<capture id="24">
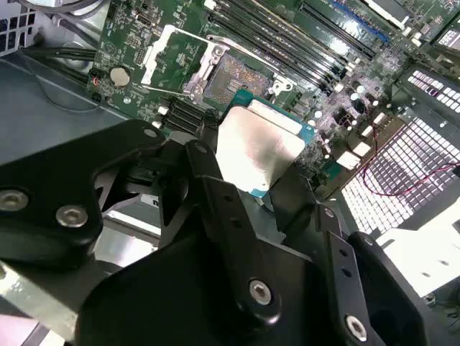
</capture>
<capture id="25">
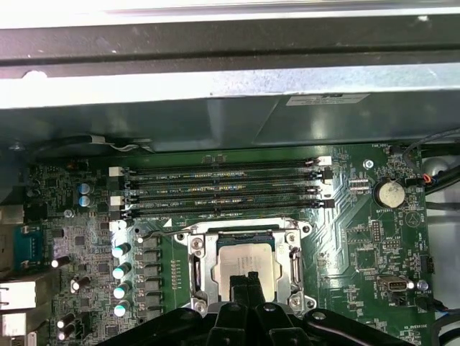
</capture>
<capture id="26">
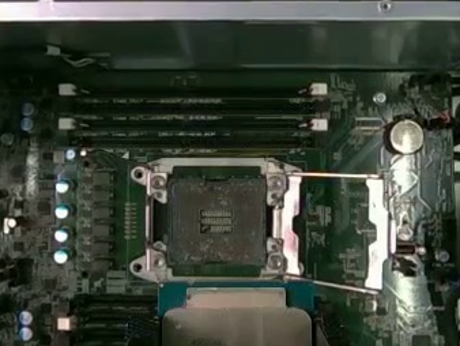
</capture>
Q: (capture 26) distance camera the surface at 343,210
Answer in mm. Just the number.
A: 331
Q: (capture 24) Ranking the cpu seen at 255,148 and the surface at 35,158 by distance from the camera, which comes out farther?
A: cpu seen at 255,148
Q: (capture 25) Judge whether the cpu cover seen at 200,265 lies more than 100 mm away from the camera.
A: yes
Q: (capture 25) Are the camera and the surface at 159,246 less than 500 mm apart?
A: yes
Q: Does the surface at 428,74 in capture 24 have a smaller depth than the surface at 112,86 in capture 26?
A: yes
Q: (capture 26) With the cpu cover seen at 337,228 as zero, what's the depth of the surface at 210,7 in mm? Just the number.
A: -153
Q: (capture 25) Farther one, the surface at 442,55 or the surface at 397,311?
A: surface at 397,311
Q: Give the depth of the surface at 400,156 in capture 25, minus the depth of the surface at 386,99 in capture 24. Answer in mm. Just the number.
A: -89
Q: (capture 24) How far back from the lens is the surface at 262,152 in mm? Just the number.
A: 147
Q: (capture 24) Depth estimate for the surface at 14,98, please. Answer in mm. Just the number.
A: 258
